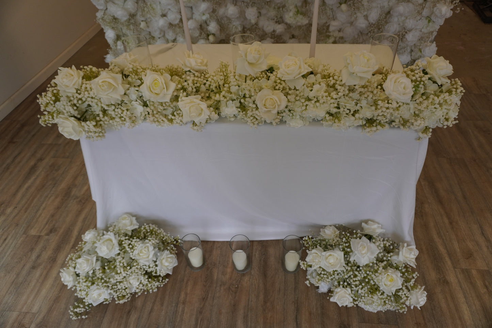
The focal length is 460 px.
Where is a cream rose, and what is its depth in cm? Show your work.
Pixel: (109, 87)
Endpoints: (92, 79), (124, 93)
Apparent size = √((124 - 92)² + (93 - 79)²) = 35 px
Real size ≈ 10.5 cm
Distance = focal length · real size / apparent size = 460 · 10.5 / 35 = 138.0 cm
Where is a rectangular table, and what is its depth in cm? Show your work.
Pixel: (255, 175)
Endpoints: (87, 172), (417, 177)
Apparent size = √((417 - 87)² + (177 - 172)²) = 330 px
Real size ≈ 125.5 cm
Distance = focal length · real size / apparent size = 460 · 125.5 / 330 = 174.9 cm
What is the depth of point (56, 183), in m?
2.370
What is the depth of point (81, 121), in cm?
148.8
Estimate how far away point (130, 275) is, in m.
1.782
